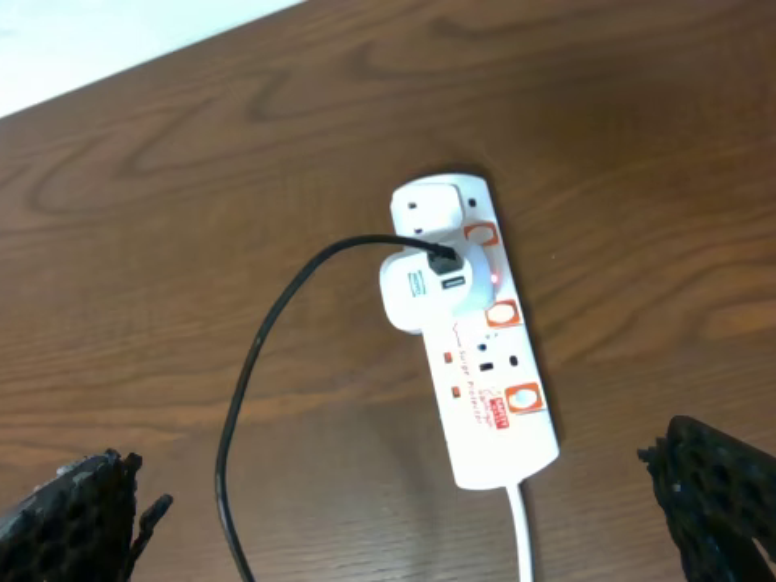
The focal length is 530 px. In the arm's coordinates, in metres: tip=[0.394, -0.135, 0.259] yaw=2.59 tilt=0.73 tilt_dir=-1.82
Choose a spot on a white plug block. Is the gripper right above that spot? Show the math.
White plug block: pixel (493, 401)
Where the gripper would land: (477, 446)
Offset right in the picture: about 0.011 m
Offset up in the picture: about 0.027 m
Picture right, in the arm's axes = (cos(yaw), sin(yaw)) = (cos(2.59), sin(2.59)) = (-0.852, 0.524)
Picture up, in the arm's axes = (-sin(yaw), cos(yaw)) = (-0.524, -0.852)
Move = offset right * picture right + offset up * picture up = 0.011 * (-0.852, 0.524) + 0.027 * (-0.524, -0.852) = (-0.024, -0.017) m
Target = tip + move = (0.394, -0.135) + (-0.024, -0.017) = (0.370, -0.152) m
Length of the move = sqrt((-0.024)^2 + (-0.017)^2) = 0.029 m
Lined up (within 0.02 m)? 0.029 >= 0.02, so no
